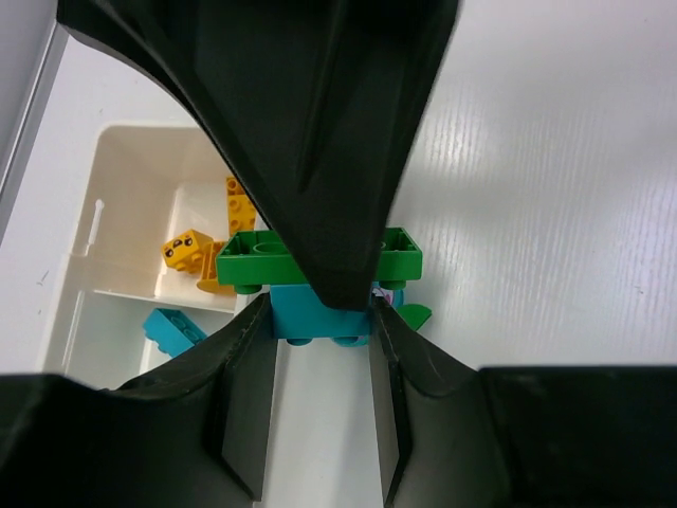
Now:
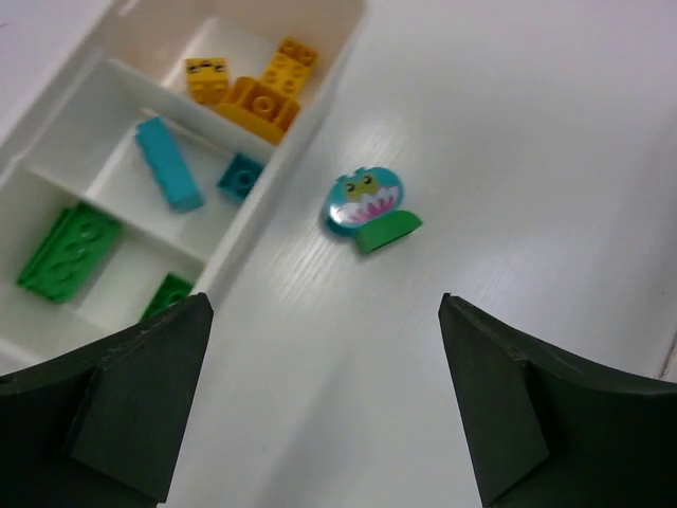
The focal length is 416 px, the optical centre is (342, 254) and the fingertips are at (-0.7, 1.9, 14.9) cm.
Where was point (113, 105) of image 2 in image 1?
[119, 317]
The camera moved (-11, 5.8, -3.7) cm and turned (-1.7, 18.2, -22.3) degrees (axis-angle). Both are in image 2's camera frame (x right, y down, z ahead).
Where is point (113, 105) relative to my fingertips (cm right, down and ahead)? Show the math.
Same point in image 1: (119, 317)
Lens distortion: small
Corrected for the turn = (119, 317) rotated by (1.7, -18.2, 22.3) degrees = (-99, 176)
Parallax in x = -99 − 113 = -212 px
Pixels from centre = -99 − 342 = -441 px
Depth = (focal length × move right − pixels from centre × move ahead) ÷ parallax = (416 × (-11) − (-441) × (-3.7)) ÷ (-212) = (-4576 − 1631.7) ÷ (-212) = -6207.7 ÷ (-212) = 29.3 cm
Right of the camera ≈ -16.3 cm
Down from the camera ≈ -10.6 cm
Offset = (right, down, depth) − fingertips = (-16.3, -10.6, 29.3) − (-0.7, 1.9, 14.9) = (-15.6, -12.5, 14.4) cm
Between the fingers? no
